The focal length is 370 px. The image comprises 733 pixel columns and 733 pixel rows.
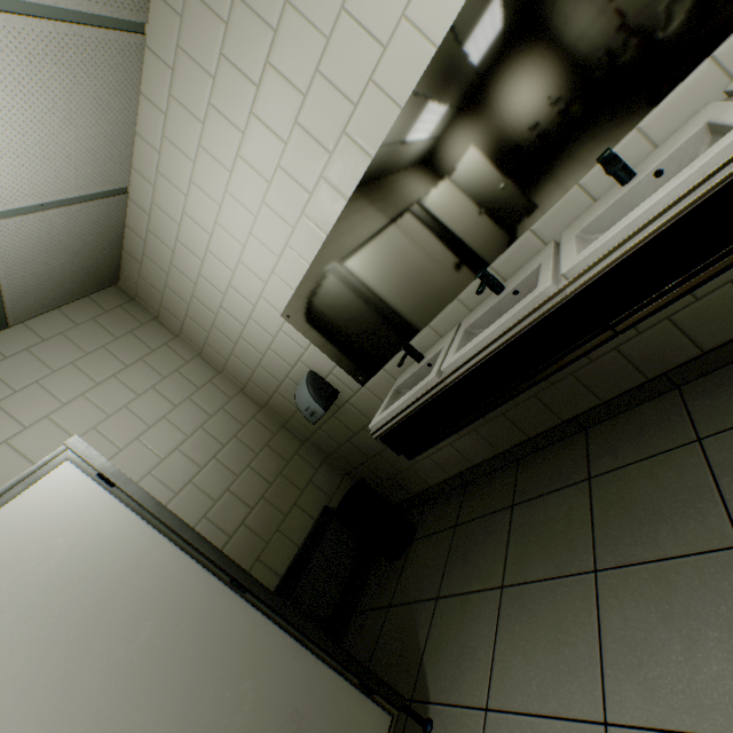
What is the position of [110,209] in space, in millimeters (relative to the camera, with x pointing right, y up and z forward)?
(-1818, 1119, 2604)

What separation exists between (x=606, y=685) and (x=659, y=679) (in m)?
0.17

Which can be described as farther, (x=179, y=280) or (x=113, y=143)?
(x=179, y=280)

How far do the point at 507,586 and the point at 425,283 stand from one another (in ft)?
5.36

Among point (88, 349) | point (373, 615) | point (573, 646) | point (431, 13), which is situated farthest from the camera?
point (88, 349)

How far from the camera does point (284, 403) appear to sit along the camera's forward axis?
3252mm

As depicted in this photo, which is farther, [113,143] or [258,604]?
[113,143]

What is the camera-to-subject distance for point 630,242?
1.13 metres

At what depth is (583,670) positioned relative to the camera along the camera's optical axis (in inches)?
50.9

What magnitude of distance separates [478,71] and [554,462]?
202cm

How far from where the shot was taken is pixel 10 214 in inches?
81.7

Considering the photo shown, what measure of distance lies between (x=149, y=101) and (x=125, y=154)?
0.40 meters

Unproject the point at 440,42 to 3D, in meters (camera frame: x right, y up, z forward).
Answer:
(0.30, 1.33, 1.50)

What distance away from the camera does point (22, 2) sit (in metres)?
1.50

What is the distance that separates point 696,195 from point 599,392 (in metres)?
1.25

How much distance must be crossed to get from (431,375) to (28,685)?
5.73 ft

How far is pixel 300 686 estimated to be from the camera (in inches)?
57.0

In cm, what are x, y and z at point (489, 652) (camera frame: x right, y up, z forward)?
(55, -128, 164)

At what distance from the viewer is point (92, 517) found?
54.6 inches

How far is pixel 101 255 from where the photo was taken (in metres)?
2.86

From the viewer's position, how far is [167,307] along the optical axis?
10.4ft

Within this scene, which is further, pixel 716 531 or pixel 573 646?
pixel 573 646

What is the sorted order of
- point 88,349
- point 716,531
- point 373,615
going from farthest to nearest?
point 88,349 > point 373,615 > point 716,531
